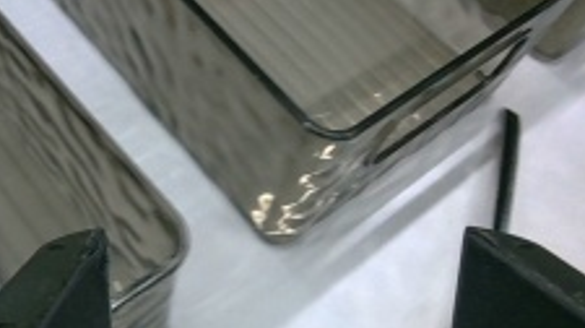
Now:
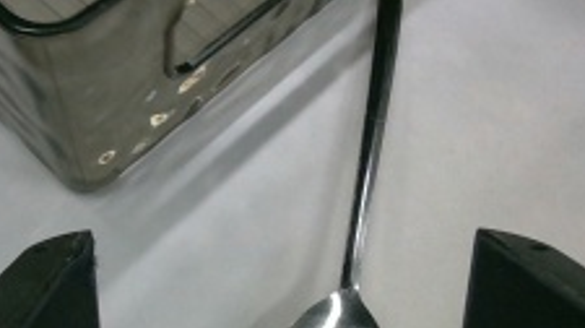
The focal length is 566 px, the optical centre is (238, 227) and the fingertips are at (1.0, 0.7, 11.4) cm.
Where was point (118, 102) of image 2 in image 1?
[329, 182]
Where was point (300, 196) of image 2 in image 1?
[437, 268]
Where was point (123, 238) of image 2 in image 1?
[302, 284]
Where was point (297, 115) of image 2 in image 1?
[436, 204]
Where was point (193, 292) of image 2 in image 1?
out of view
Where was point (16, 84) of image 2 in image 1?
[273, 164]
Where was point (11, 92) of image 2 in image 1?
[258, 167]
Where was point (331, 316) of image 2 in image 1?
out of view
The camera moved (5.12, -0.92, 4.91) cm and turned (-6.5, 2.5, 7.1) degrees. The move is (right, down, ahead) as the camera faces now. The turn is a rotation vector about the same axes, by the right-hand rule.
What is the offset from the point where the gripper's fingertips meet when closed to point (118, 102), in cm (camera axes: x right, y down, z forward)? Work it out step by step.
Same point in image 1: (329, 182)
Lens distortion: small
With the camera's turn undone = (329, 182) rotated by (6.5, -2.5, -7.1) degrees = (295, 108)
Disparity in x = 295 - 118 = 177 px
Pixels from centre = 295 - 238 = 57 px
Depth = (focal length · move right - pixels from centre · move ahead) / disparity = (566 · 5.12 - 57 · 4.91) / 177 = (2897.92 - 279.87) / 177 = 2618.05 / 177 = 14.8 cm
Right of the camera = (x - centre x) · depth / focal length = (118 - 238) · 14.8 / 566 = -3.1 cm
Down from the camera = (y - centre y) · depth / focal length = (102 - 227) · 14.8 / 566 = -3.3 cm
Offset = (right, down, depth) - fingertips = (-3.1, -3.3, 14.8) - (1.0, 0.7, 11.4) = (-4.1, -4.0, 3.4) cm
Between the fingers? no
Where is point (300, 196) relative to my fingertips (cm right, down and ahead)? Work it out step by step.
Same point in image 1: (437, 268)
Lens distortion: small
With the camera's turn undone = (437, 268) rotated by (6.5, -2.5, -7.1) degrees = (409, 181)
Disparity in x = 409 - 300 = 109 px
Pixels from centre = 409 - 238 = 171 px
Depth = (focal length · move right - pixels from centre · move ahead) / disparity = (566 · 5.12 - 171 · 4.91) / 109 = (2897.92 - 839.61) / 109 = 2058.31 / 109 = 18.9 cm
Right of the camera = (x - centre x) · depth / focal length = (300 - 238) · 18.9 / 566 = 2.1 cm
Down from the camera = (y - centre y) · depth / focal length = (196 - 227) · 18.9 / 566 = -1.0 cm
Offset = (right, down, depth) - fingertips = (2.1, -1.0, 18.9) - (1.0, 0.7, 11.4) = (1.1, -1.7, 7.5) cm
Between the fingers? no
